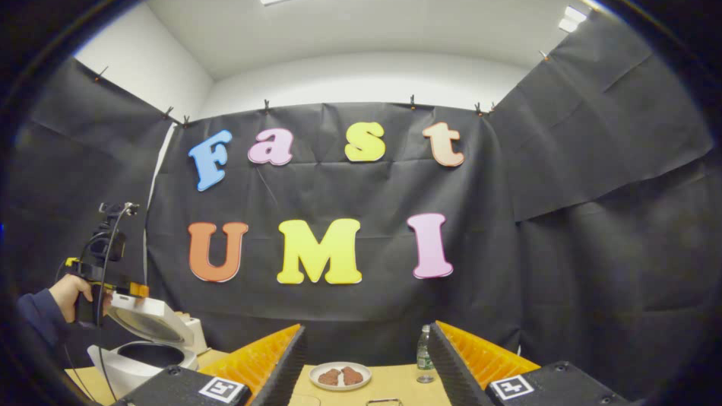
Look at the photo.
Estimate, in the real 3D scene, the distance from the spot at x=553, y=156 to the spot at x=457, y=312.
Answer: 88.2 cm.
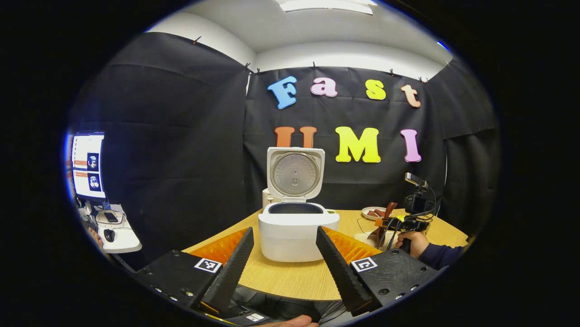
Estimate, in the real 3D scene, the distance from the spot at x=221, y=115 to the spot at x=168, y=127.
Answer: 43.2 cm.
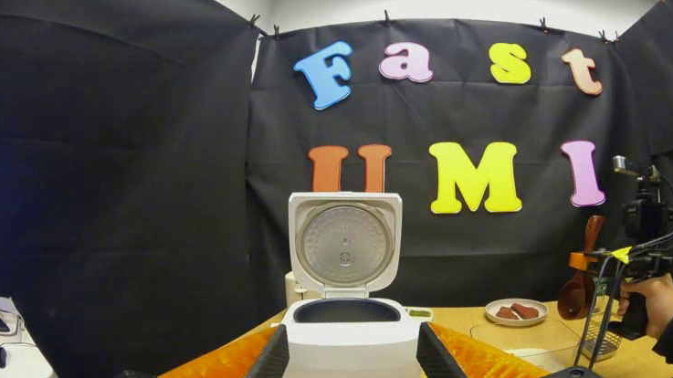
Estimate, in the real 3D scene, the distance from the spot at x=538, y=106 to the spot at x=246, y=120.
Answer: 126.4 cm.
